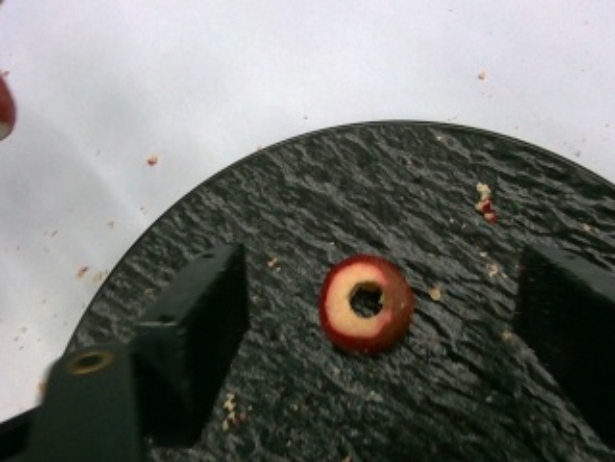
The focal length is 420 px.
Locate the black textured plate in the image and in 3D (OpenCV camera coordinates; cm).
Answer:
[371, 183], at (2.2, -1.6, 14.2)

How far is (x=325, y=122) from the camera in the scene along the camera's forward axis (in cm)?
17.5

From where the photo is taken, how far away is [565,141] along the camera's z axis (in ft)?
0.488

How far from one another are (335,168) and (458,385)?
81 millimetres

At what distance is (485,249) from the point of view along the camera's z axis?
0.130 m

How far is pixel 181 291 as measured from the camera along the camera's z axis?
3.00 inches

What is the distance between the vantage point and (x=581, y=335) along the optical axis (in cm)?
7.0

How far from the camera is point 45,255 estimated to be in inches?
7.30

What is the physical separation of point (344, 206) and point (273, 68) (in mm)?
86

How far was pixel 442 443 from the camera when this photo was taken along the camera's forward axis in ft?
0.392

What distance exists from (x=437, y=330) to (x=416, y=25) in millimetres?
134

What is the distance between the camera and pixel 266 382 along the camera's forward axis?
137mm

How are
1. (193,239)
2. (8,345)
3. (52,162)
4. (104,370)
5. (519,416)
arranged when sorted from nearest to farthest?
(104,370)
(519,416)
(193,239)
(8,345)
(52,162)

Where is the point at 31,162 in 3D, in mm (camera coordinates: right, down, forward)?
(-127, -32, 204)

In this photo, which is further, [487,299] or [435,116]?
[435,116]

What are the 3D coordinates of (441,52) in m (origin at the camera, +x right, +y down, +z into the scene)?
(0.057, -0.076, 0.174)

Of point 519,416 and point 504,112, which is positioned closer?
point 519,416

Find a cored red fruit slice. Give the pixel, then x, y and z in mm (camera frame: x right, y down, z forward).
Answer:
[391, 318], at (24, 25, 118)
